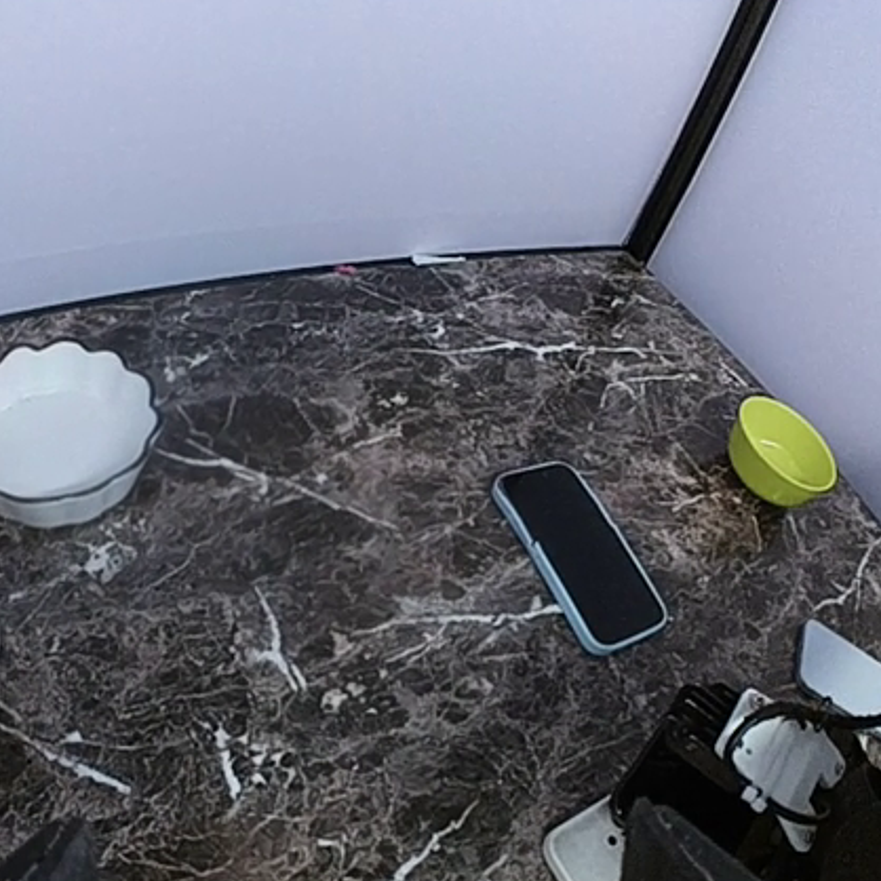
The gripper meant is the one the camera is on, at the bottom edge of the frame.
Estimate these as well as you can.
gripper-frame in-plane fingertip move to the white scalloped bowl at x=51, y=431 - left: 201 mm and down: 70 mm
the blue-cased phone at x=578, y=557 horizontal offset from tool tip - right: 156 mm
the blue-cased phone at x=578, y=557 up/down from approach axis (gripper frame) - down: 159 mm
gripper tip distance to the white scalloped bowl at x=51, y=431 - 424 mm
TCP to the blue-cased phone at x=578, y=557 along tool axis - 355 mm
